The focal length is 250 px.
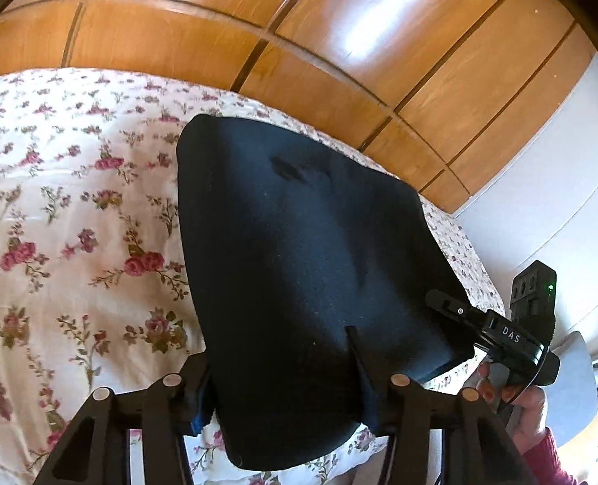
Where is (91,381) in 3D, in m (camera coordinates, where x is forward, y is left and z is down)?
(0.079, 0.104, 0.067)

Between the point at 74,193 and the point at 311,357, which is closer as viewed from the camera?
the point at 311,357

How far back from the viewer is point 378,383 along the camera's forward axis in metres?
0.075

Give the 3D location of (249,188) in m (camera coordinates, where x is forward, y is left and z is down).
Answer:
(0.154, 0.031, -0.034)

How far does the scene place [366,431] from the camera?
6.06 inches

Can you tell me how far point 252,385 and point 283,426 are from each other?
0.021 meters

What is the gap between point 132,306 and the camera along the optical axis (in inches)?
4.67

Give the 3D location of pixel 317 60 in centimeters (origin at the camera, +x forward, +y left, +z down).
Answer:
(42.5, -4.5, -38.2)

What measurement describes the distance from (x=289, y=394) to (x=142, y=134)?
10.79 inches

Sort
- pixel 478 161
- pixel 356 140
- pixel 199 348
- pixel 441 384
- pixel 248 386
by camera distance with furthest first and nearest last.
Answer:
pixel 478 161 → pixel 356 140 → pixel 441 384 → pixel 199 348 → pixel 248 386

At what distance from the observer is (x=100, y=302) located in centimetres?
10.7

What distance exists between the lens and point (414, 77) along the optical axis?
0.486m

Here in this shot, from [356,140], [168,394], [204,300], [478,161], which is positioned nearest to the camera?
[168,394]

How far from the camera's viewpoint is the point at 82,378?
7.6 centimetres

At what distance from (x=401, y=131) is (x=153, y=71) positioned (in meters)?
0.633

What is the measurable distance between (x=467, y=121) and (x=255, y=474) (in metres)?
0.960

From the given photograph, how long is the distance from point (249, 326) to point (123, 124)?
26.6cm

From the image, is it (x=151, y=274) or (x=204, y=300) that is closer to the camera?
(x=204, y=300)

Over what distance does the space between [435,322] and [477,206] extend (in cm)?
112.9

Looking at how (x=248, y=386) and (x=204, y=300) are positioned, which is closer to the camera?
(x=248, y=386)

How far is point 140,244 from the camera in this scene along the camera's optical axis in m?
0.146

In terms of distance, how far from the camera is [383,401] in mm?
66

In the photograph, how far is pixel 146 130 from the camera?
0.731ft
